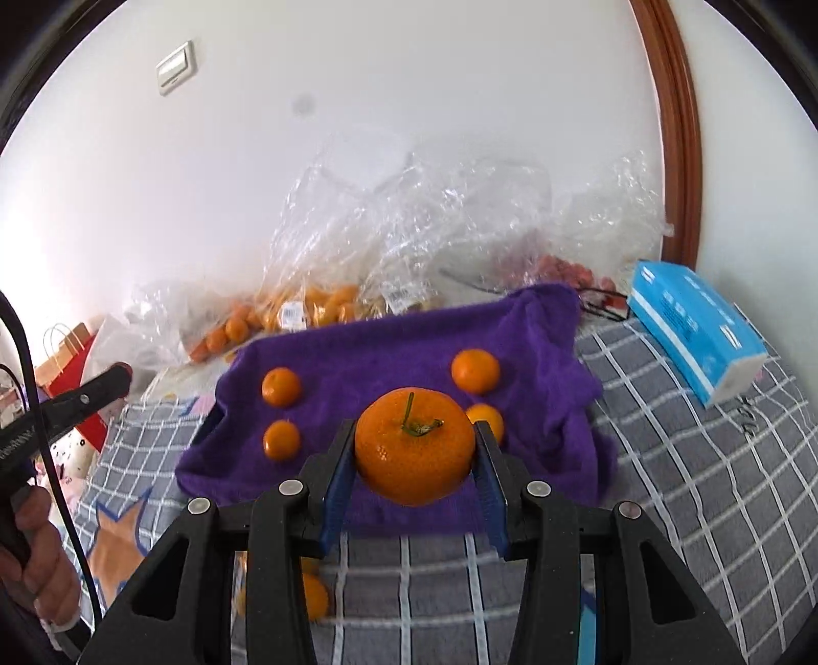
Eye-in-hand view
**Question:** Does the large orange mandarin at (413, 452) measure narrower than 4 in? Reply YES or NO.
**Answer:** YES.

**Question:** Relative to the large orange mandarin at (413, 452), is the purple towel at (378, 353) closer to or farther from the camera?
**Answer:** Farther.

